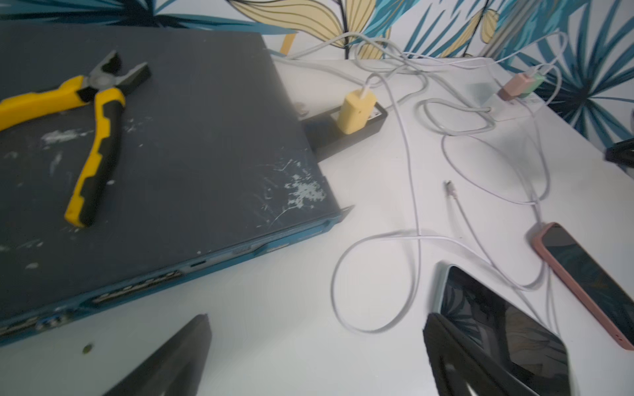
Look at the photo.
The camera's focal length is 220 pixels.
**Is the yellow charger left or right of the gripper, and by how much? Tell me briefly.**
Probably 51 mm to the right.

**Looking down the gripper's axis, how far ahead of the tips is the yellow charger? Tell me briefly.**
About 233 mm, forward only.

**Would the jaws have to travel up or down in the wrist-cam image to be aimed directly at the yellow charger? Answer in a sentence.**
Nudge it up.

